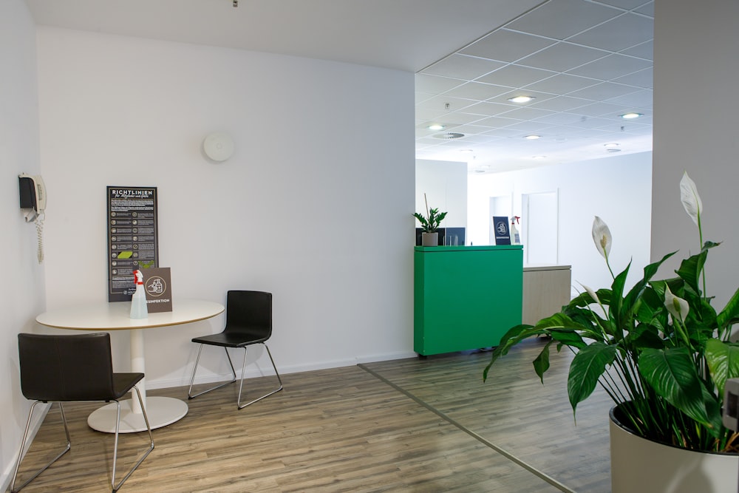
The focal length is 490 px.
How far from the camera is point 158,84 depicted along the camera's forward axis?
3975 millimetres

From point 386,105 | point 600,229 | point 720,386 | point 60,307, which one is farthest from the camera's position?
point 386,105

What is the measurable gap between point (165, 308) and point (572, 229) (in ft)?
29.3

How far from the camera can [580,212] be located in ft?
32.9

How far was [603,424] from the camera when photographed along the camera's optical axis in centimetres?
326

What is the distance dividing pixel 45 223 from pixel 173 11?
6.01 ft

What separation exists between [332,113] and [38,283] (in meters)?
2.71

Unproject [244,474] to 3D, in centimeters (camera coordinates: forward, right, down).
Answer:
(261, -66, 121)

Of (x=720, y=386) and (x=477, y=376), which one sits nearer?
(x=720, y=386)

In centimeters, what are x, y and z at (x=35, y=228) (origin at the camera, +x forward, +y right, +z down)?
(349, -237, -13)

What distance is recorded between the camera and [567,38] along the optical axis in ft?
13.2

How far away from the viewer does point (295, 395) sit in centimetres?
385

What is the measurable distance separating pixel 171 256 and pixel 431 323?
246 cm

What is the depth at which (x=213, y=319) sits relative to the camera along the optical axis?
4203 mm

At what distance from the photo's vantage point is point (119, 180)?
388cm

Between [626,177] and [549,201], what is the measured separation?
2040 millimetres

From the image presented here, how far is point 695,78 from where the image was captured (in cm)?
235

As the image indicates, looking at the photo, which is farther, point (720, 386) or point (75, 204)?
point (75, 204)

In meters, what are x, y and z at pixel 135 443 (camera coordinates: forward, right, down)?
(2.99, -1.42, 1.20)

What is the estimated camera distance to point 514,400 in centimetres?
370

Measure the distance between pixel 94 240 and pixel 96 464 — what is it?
1.78m

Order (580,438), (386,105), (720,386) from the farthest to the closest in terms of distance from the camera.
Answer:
(386,105)
(580,438)
(720,386)

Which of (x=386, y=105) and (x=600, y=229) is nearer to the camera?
(x=600, y=229)
